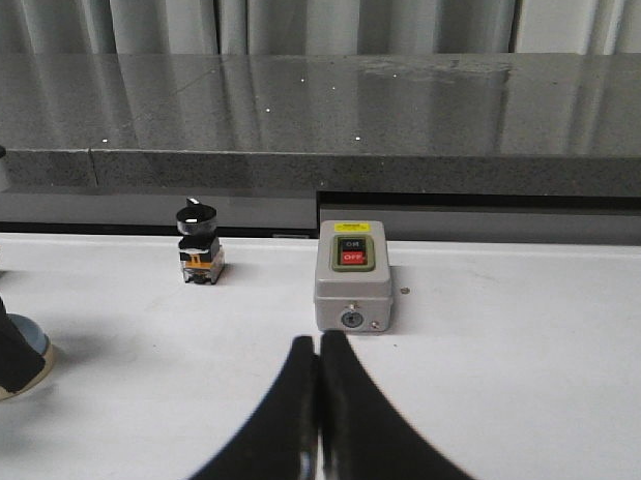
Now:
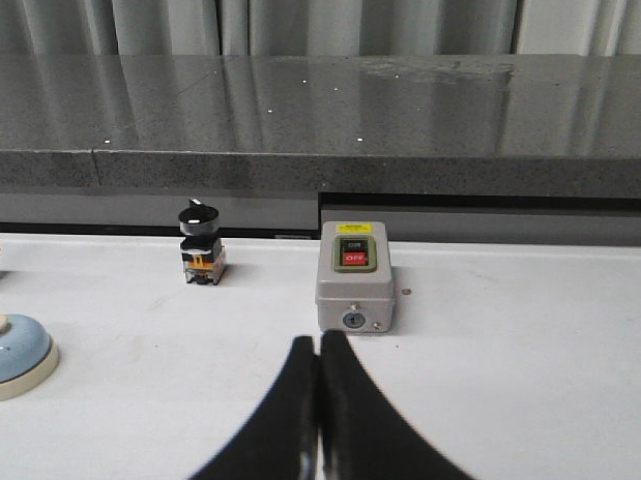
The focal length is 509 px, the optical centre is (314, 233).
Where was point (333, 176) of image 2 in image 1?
[332, 175]
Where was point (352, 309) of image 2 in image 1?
[350, 309]
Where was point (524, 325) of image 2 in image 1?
[522, 324]
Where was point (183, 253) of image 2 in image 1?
[181, 253]
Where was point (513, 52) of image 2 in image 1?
[511, 50]
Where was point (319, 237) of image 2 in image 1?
[317, 236]
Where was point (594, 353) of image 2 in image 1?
[593, 352]
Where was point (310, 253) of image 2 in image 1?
[308, 253]
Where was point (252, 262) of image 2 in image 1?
[250, 261]
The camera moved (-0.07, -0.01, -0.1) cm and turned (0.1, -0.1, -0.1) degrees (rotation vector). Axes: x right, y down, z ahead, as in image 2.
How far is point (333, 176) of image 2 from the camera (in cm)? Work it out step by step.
Match in image 1: (332, 175)
Lens distortion: small
With the camera's turn undone = (332, 175) rotated by (-0.1, 0.1, 0.1) degrees = (333, 176)
Disparity in x = 333 − 333 = 0 px, too small to triangulate
Depth by eye ≈ 49.6 cm
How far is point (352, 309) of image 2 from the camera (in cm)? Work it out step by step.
Match in image 1: (350, 309)
Lens distortion: small
With the camera's turn undone = (350, 309) rotated by (-0.1, 0.1, 0.1) degrees = (351, 310)
Disparity in x = 351 − 352 = -1 px, too small to triangulate
Depth by eye ≈ 38.4 cm
